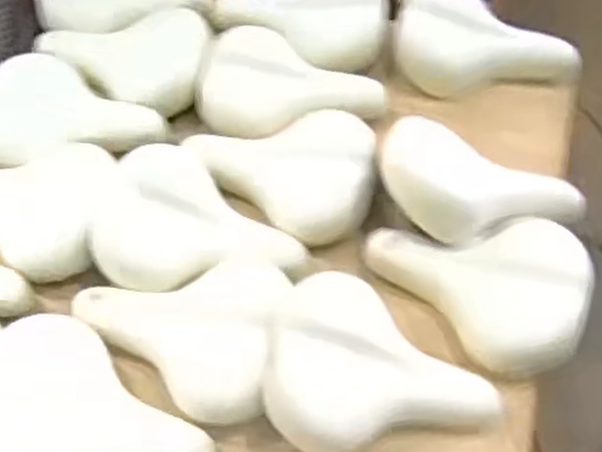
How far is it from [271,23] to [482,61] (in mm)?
319

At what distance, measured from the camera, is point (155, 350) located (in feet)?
2.878

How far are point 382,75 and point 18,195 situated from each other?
0.566 m

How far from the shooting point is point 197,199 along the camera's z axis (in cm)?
97.5

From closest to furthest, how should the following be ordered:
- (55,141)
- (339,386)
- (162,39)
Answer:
(339,386), (55,141), (162,39)

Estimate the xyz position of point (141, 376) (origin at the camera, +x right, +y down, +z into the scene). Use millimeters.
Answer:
(-177, 167, 868)

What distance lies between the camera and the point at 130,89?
3.646 feet

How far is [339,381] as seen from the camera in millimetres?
796

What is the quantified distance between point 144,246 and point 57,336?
14.4cm

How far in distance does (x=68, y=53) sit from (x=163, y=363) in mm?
536

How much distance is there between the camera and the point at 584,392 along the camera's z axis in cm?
148.9

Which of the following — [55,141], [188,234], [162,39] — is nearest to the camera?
[188,234]

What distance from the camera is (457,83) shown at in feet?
3.740

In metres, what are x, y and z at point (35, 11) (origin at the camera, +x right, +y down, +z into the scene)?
(-0.427, -0.344, 1.249)

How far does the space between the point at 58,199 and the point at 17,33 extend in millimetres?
445

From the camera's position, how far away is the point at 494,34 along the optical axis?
3.619ft

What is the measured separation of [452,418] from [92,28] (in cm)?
78.9

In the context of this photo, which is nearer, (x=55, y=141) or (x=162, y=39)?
(x=55, y=141)

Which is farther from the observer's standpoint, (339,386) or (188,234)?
(188,234)

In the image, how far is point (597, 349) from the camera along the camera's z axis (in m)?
1.517

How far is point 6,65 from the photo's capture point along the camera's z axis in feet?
3.714

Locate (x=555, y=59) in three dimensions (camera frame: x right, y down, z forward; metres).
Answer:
(0.350, -0.229, 1.079)

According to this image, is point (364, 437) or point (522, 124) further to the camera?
point (522, 124)
